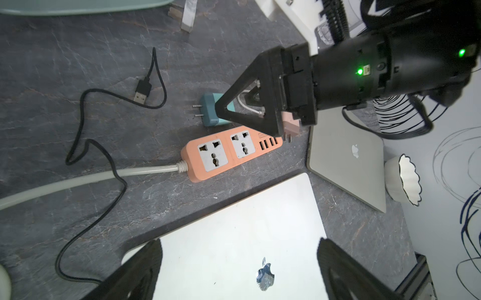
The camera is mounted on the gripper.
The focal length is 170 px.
In the wrist camera image, what side-to-side and up-down translation aligns the tool tip with the teal charger block? Reply in plain English.
=> It needs 3.8 cm to the left and 1.9 cm up.
Would the tool's pointing direction hit within 1.7 cm of the peach power strip? Return a boolean.
=> false
If the hand keeps moving straight where it points, how far until the fingertips are level with the peach power strip? Reply in plain English.
=> It's 13.5 cm.
